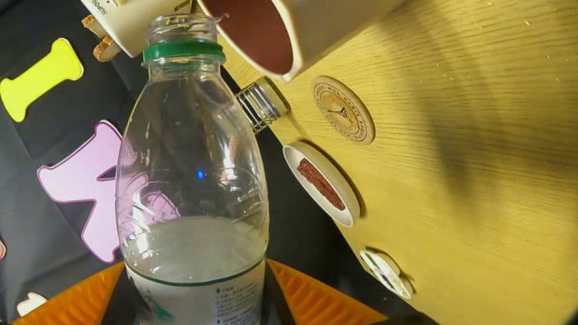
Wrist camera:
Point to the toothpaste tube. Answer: no toothpaste tube in this image
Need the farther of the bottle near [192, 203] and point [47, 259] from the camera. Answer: point [47, 259]
